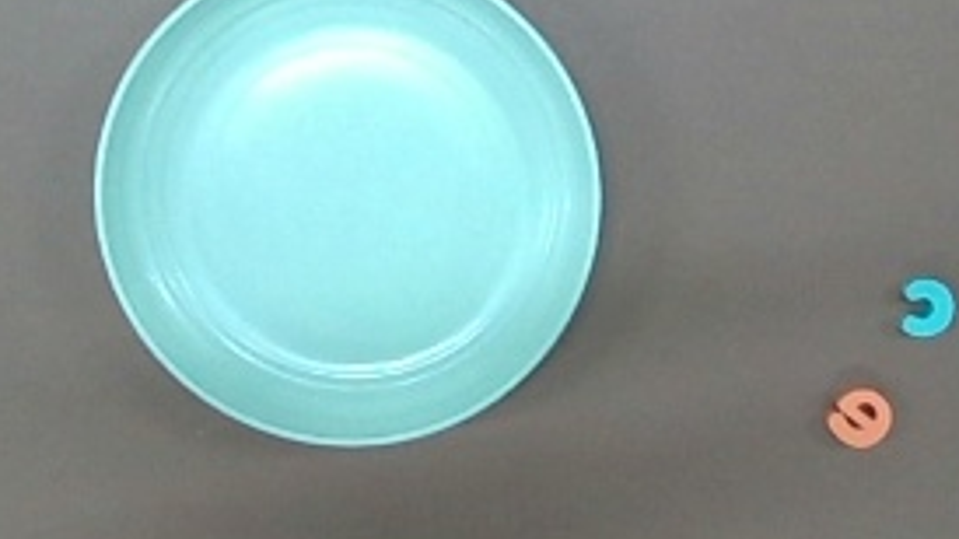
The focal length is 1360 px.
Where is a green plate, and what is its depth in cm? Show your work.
Pixel: (348, 190)
Edge pixels: (168, 16), (527, 375)
Size in pixels = √((527 − 168)² + (375 − 16)²) = 508 px
Real size ≈ 19.8 cm
Depth = focal length × real size ÷ size in pixels = 1360 × 19.8 ÷ 508 = 53.0 cm
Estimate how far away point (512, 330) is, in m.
0.550
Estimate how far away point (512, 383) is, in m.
0.544
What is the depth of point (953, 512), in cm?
58.8
